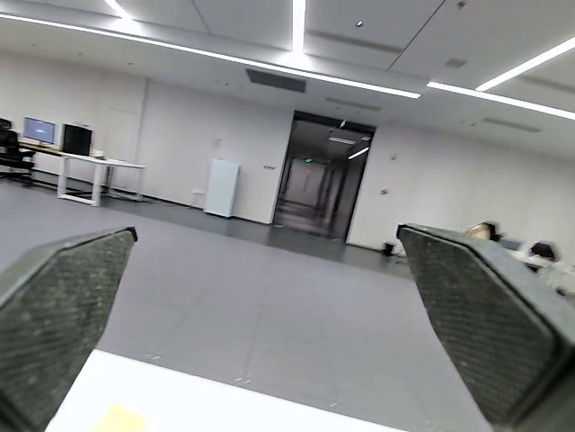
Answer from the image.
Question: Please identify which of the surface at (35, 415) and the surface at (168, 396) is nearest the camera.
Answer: surface at (35, 415)

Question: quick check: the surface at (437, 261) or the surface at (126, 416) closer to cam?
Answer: surface at (437, 261)

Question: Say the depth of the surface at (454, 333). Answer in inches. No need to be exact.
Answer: 3

